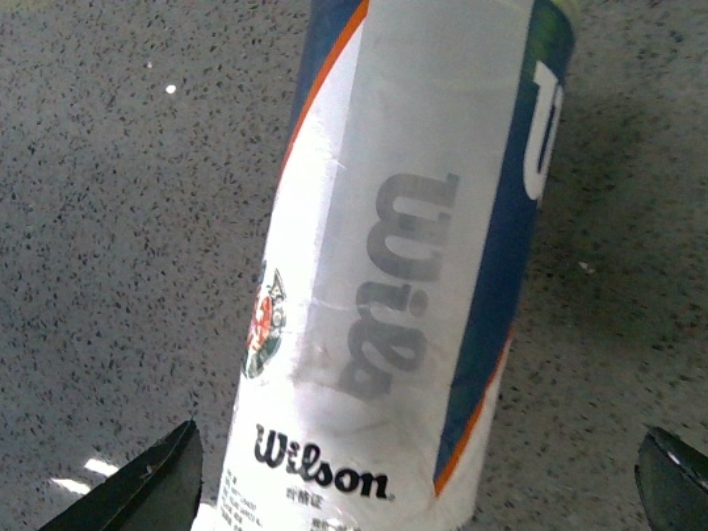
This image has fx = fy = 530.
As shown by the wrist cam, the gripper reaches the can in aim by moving up.
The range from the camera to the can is 4 inches.
